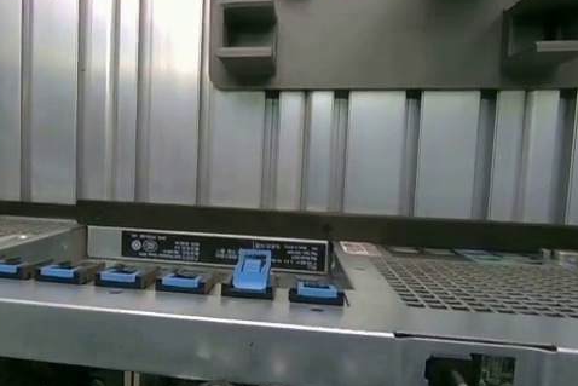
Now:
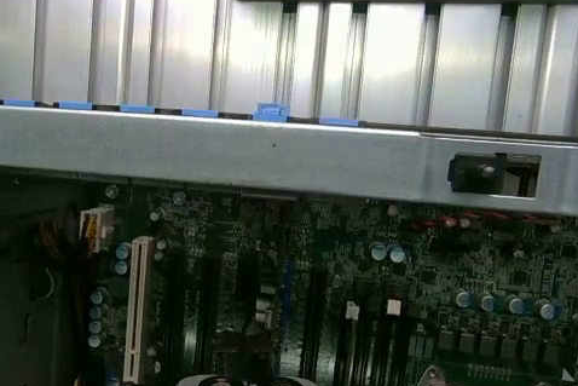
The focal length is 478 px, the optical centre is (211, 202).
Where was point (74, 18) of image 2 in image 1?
[58, 110]
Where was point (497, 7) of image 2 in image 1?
[476, 93]
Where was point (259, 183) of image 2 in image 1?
[239, 379]
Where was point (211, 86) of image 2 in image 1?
[197, 174]
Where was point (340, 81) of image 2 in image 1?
[325, 167]
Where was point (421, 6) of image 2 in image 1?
[402, 93]
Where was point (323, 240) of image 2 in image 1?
hidden
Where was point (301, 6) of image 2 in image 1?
[283, 95]
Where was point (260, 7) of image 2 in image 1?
[243, 96]
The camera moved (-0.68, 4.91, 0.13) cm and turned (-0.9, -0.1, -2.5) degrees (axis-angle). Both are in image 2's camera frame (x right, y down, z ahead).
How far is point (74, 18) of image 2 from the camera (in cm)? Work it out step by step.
Match in image 1: (58, 110)
Lens distortion: small
Corrected for the turn = (58, 110) rotated by (0.9, 0.1, 2.5) degrees = (63, 96)
Disparity in y = 96 - 18 = 78 px
Pixels from centre = 96 - 202 = -106 px
Depth = (focal length · move down - pixels from centre · move ahead) / disparity = (478 · 4.91 - (-106) · 0.13) / 78 = (2346.98 - (-13.78)) / 78 = 2360.76 / 78 = 30.3 cm
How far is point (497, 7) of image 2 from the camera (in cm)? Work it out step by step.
Match in image 1: (476, 93)
Lens distortion: small
Corrected for the turn = (476, 93) rotated by (0.9, 0.1, 2.5) degrees = (483, 97)
Disparity in y = 97 - 7 = 90 px
Pixels from centre = 97 - 202 = -105 px
Depth = (focal length · move down - pixels from centre · move ahead) / disparity = (478 · 4.91 - (-105) · 0.13) / 90 = (2346.98 - (-13.65)) / 90 = 2360.63 / 90 = 26.2 cm
